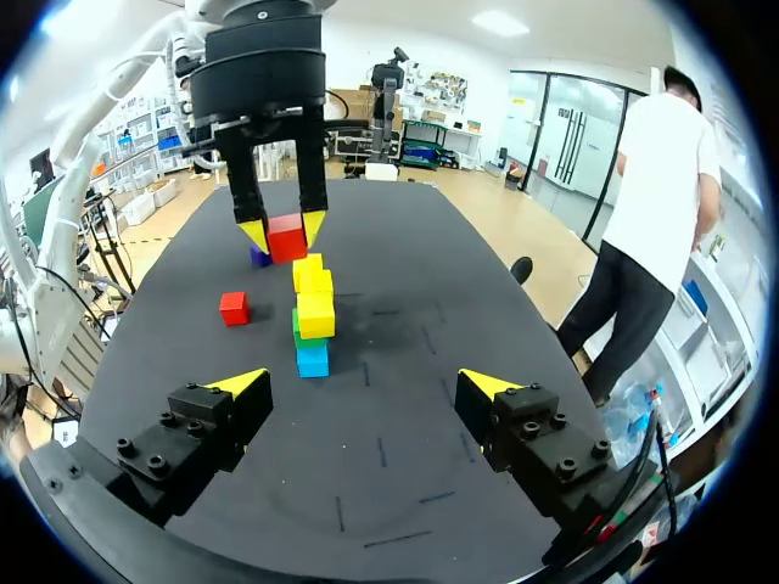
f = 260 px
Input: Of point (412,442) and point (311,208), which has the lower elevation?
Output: point (412,442)
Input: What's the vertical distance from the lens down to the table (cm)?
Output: roughly 24.6 centimetres
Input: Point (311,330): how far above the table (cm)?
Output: roughly 7.2 centimetres
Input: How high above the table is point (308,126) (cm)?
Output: roughly 22.6 centimetres
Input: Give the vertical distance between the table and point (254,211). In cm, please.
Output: roughly 16.3 centimetres
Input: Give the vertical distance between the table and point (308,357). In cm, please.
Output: roughly 2.9 centimetres
